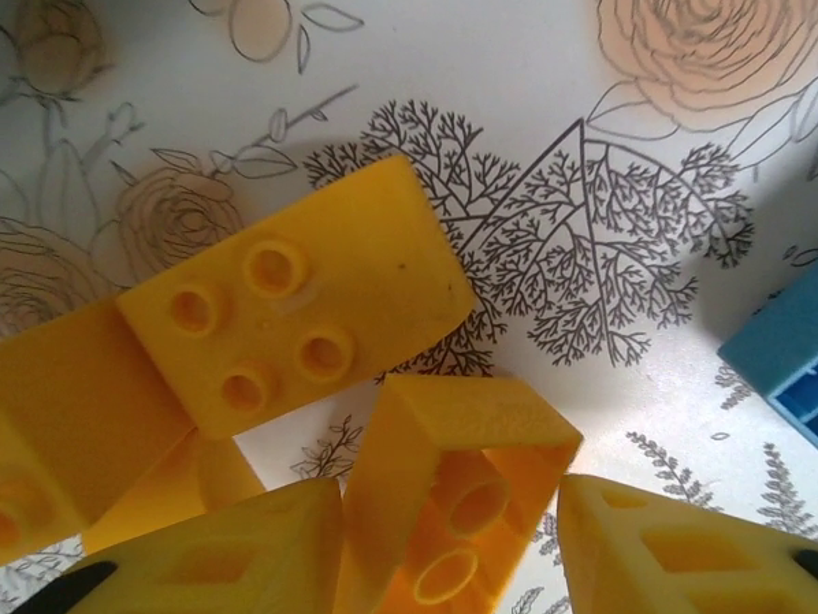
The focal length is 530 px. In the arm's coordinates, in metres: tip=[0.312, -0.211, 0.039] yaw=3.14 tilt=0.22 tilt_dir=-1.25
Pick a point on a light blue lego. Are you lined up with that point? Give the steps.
Light blue lego: at (803, 352)
Spot straight below the gripper: (452, 499)
Error right in the image ≈ 0.055 m
Error up in the image ≈ 0.028 m
Image right, in the arm's axes = (cos(yaw), sin(yaw)) = (cos(3.14), sin(3.14)) = (-1.000, 0.002)
Image up, in the arm's axes = (-sin(yaw), cos(yaw)) = (-0.002, -1.000)
Move = error right * image right + error up * image up = 0.055 * (-1.000, 0.002) + 0.028 * (-0.002, -1.000) = (-0.055, -0.028) m
Target = tip + move = (0.312, -0.211) + (-0.055, -0.028) = (0.257, -0.239) m
Length of the move = sqrt((-0.055)^2 + (-0.028)^2) = 0.062 m
Lined up (within 0.02 m)? 0.062 >= 0.02, so no
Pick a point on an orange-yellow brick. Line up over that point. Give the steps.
Orange-yellow brick: at (89, 412)
Spot straight below the gripper: (452, 499)
Error right in the image ≈ -0.060 m
Error up in the image ≈ 0.019 m
Image right, in the arm's axes = (cos(yaw), sin(yaw)) = (cos(3.14), sin(3.14)) = (-1.000, 0.002)
Image up, in the arm's axes = (-sin(yaw), cos(yaw)) = (-0.002, -1.000)
Move = error right * image right + error up * image up = -0.060 * (-1.000, 0.002) + 0.019 * (-0.002, -1.000) = (0.060, -0.019) m
Target = tip + move = (0.312, -0.211) + (0.060, -0.019) = (0.372, -0.230) m
Length of the move = sqrt(0.060^2 + (-0.019)^2) = 0.063 m
Already lined up (within 0.02 m)? 0.063 >= 0.02, so no
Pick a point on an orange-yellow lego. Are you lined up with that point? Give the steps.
Orange-yellow lego: at (463, 460)
Spot straight below the gripper: (452, 499)
Error right in the image ≈ 0.003 m
Error up in the image ≈ 0.013 m
Image right, in the arm's axes = (cos(yaw), sin(yaw)) = (cos(3.14), sin(3.14)) = (-1.000, 0.002)
Image up, in the arm's axes = (-sin(yaw), cos(yaw)) = (-0.002, -1.000)
Move = error right * image right + error up * image up = 0.003 * (-1.000, 0.002) + 0.013 * (-0.002, -1.000) = (-0.003, -0.013) m
Target = tip + move = (0.312, -0.211) + (-0.003, -0.013) = (0.309, -0.224) m
Length of the move = sqrt((-0.003)^2 + (-0.013)^2) = 0.013 m
Lined up (within 0.02 m)? 0.013 < 0.02, so yes
